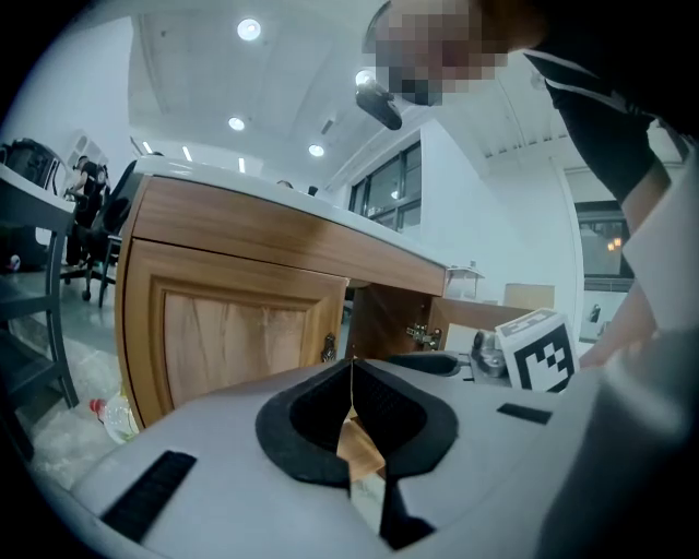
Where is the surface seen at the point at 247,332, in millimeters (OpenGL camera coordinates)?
(-121, -65, -165)

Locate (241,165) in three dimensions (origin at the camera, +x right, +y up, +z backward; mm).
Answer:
(-3606, 3621, -4161)

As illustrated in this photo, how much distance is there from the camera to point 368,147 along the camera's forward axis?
13.732 feet

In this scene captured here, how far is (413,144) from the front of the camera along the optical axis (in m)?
3.635

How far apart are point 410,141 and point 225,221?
17.106 ft

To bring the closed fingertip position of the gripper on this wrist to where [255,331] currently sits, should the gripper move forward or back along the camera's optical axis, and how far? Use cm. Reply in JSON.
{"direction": "forward", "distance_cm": 6.0}

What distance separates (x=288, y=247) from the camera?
0.186 metres

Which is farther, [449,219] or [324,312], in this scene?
[449,219]

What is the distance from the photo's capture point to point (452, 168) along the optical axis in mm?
2417

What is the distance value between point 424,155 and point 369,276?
4.123m

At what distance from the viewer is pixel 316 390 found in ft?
0.240

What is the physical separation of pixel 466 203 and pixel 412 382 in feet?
9.959

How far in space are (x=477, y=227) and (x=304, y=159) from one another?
556.7 cm

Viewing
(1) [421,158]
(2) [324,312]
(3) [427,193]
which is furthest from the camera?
(1) [421,158]

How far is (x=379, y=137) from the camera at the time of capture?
12.329 feet

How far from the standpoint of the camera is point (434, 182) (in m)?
2.745

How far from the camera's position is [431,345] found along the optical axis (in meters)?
0.351

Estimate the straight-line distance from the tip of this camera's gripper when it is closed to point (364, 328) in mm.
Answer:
515

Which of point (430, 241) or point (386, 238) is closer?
point (386, 238)

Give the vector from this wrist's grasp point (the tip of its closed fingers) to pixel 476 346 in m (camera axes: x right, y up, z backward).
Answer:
(0.129, -0.025, -0.037)

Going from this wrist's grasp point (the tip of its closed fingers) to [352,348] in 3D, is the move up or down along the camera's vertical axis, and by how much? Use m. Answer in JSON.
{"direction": "down", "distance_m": 0.248}

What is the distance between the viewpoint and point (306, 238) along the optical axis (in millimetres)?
198

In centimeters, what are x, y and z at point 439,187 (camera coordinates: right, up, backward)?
(162.7, 166.3, -264.2)

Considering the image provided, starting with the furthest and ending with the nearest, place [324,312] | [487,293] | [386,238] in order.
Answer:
[487,293], [386,238], [324,312]

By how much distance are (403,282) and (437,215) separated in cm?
294.6

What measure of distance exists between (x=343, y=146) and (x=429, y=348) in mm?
5848

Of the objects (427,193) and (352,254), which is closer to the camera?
(352,254)
